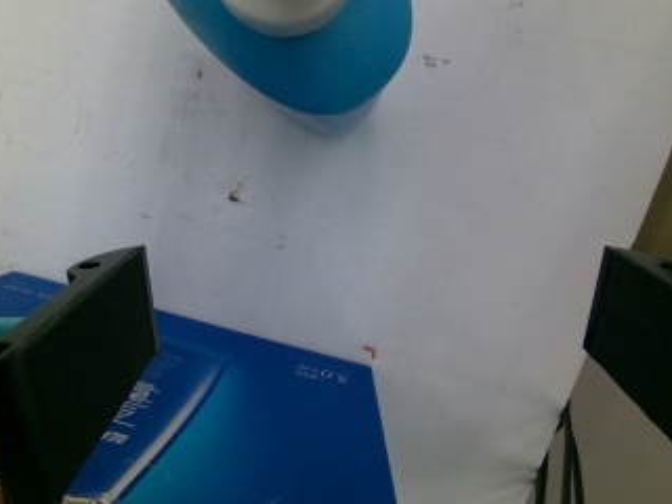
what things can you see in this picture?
there's a blue box, a blue bottle with a whitish top, a white surface with some marks on it, and two black gripper jaws.
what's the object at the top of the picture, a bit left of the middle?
it looks like a blue plastic bottle with a whitish cap, partly cut off by the top edge.
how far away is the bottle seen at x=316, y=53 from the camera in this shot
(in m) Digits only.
0.107
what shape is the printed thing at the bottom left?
rectangular, with straight edges
